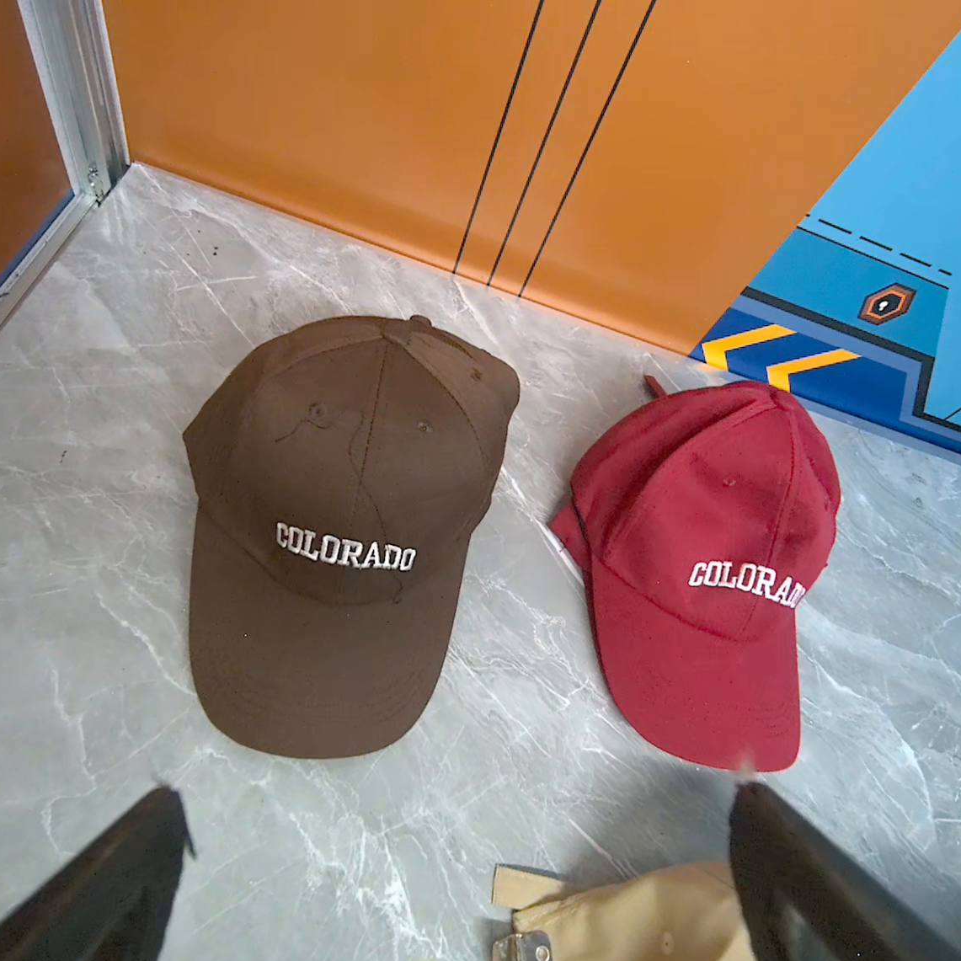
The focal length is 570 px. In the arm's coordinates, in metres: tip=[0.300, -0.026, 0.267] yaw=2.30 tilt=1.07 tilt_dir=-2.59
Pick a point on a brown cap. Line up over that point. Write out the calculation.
Brown cap: at (348, 436)
Where the gripper would land: (316, 865)
Gap right in the picture ≈ -0.019 m (measured in the arm's xy plane; from this camera angle, the point appears right of the landing spot)
Gap up in the picture ≈ 0.167 m
Picture right, in the arm's axes = (cos(yaw), sin(yaw)) = (cos(2.30), sin(2.30)) = (-0.666, 0.746)
Picture up, in the arm's axes = (-sin(yaw), cos(yaw)) = (-0.746, -0.666)
Move = gap right × picture right + gap up × picture up = -0.019 × (-0.666, 0.746) + 0.167 × (-0.746, -0.666) = (-0.112, -0.125) m
Target = tip + move = (0.300, -0.026) + (-0.112, -0.125) = (0.188, -0.151) m
Length of the move = √((-0.112)² + (-0.125)²) = 0.168 m
Lined up to begin with (within 0.02 m)? 0.168 ≥ 0.02, so no
